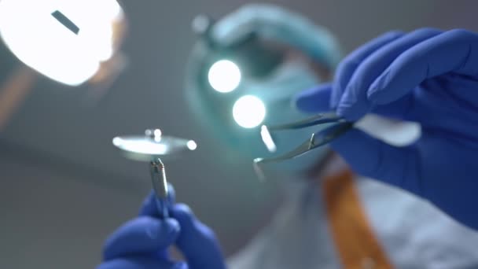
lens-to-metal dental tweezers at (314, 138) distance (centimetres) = 28.1
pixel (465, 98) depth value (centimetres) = 29.7
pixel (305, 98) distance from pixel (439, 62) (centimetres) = 9.3
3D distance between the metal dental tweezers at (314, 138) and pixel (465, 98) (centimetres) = 9.4
